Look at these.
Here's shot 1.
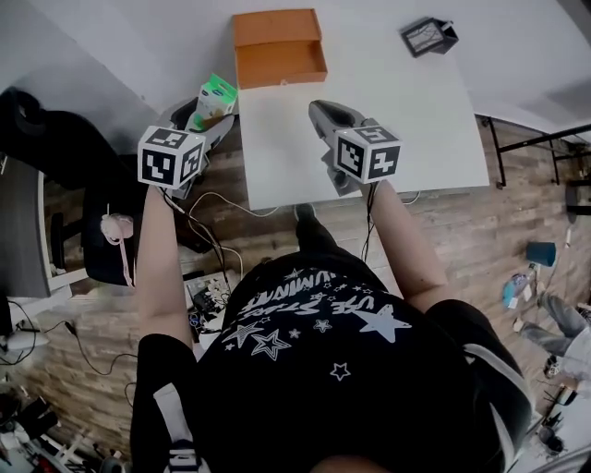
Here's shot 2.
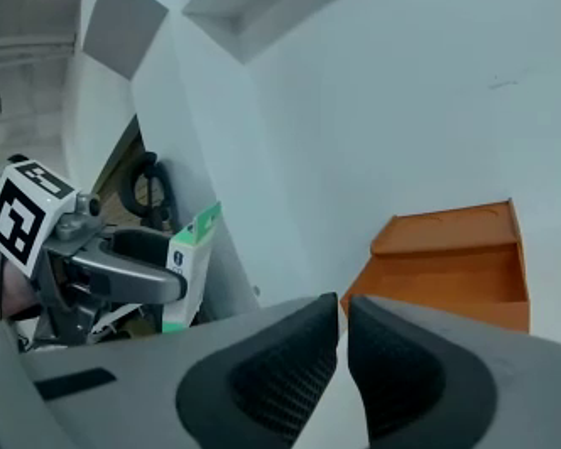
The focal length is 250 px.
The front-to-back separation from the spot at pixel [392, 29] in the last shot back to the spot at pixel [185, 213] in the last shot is 41.8 cm.
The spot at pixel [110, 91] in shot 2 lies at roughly 126.6 cm from the camera.
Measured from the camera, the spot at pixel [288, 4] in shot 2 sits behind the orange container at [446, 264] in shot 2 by 14.7 cm.
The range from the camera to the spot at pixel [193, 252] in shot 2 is 21.8 cm.
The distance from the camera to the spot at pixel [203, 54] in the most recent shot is 60.5 cm.
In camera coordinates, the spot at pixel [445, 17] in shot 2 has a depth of 31.2 cm.
